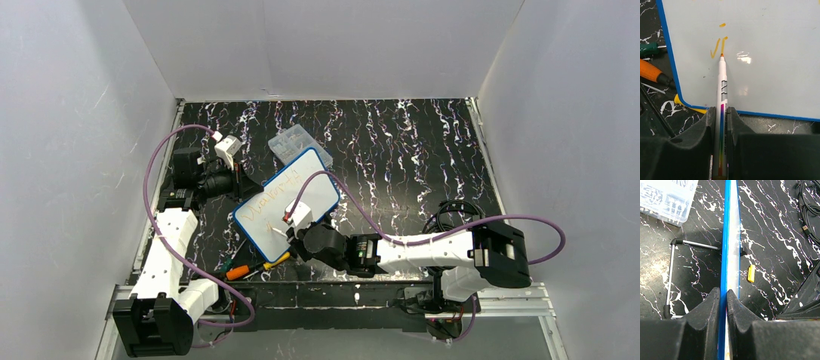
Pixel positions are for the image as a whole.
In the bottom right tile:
Q1. How far is the Allen key at (670, 273) from where the fingertips are? Use cm. Format: JSON
A1. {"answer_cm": 19.3}

Q2. Relative to my gripper, is the yellow cap at (751, 272) on the left or the right? Format: JSON
A2. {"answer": "right"}

